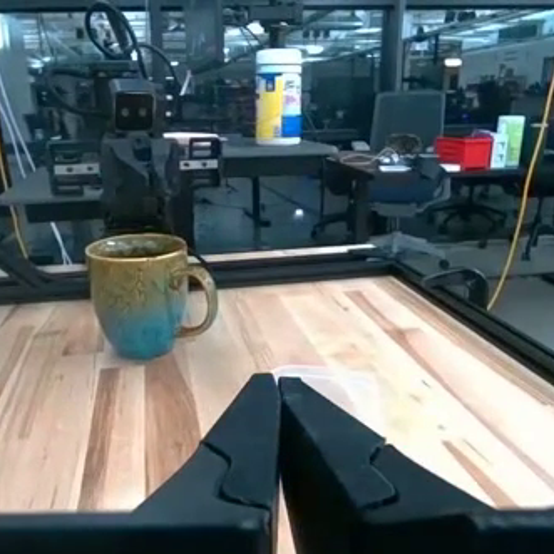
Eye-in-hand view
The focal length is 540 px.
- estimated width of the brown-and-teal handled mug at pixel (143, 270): 12.0 centimeters
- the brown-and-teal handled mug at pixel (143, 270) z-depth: 50.6 centimeters
